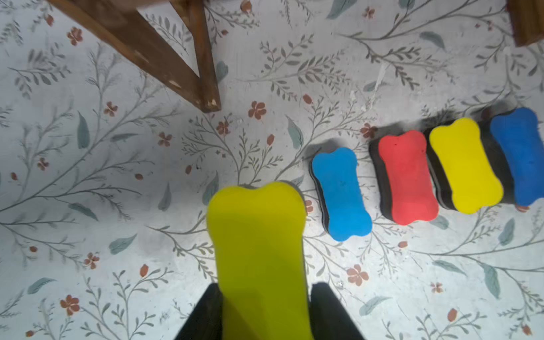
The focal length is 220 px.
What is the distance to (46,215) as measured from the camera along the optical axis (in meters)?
0.213

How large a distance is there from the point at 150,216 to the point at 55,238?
100 mm

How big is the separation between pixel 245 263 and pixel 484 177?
207mm

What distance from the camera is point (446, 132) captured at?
181 millimetres

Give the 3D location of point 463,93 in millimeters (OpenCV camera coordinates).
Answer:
(167, -63, 200)

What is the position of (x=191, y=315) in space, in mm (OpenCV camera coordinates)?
(-27, 45, 74)

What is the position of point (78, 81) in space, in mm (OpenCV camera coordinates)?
(-192, -82, 214)

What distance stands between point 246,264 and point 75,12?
9.9 cm

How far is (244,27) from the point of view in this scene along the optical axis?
0.208m

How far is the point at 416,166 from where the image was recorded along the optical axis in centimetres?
18.1

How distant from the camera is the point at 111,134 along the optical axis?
0.212m

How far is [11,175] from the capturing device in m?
0.215

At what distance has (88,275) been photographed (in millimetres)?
212

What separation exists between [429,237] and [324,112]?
0.138 meters

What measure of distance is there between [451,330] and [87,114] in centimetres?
38.3

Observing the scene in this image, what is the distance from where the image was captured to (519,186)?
17.6 cm

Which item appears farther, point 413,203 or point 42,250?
point 42,250

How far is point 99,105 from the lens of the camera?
0.697ft

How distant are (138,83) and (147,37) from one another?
0.395ft

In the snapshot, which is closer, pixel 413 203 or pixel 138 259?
pixel 413 203
